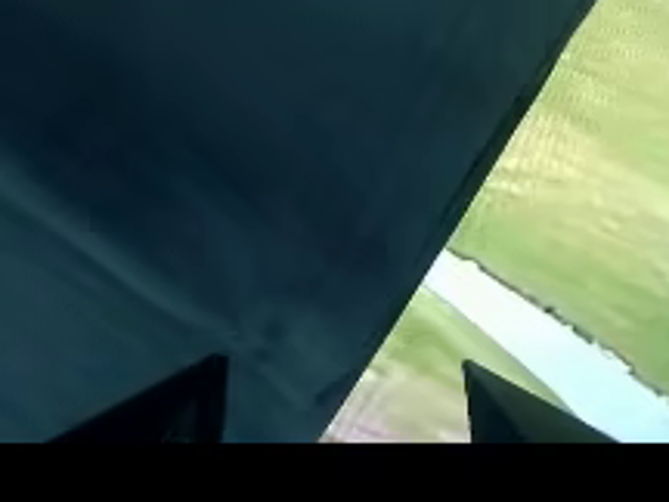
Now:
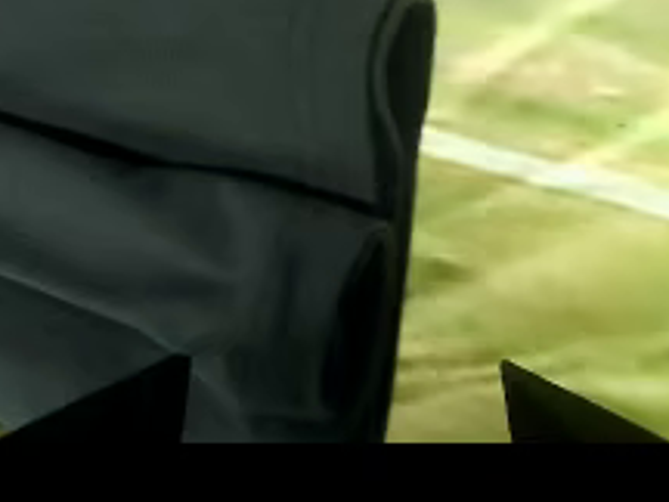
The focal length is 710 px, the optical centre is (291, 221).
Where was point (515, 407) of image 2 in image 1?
on the gripper
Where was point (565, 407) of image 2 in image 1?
on the gripper
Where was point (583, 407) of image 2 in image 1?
on the gripper
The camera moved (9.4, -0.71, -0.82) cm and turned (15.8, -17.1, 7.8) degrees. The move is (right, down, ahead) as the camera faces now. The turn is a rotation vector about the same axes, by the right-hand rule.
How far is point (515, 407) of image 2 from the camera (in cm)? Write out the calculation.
Same point in image 1: it moves with the camera, so can't triangulate
Estimated depth ≈ 14.9 cm
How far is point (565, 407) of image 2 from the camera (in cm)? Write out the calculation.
Same point in image 1: it moves with the camera, so can't triangulate
Estimated depth ≈ 13.0 cm
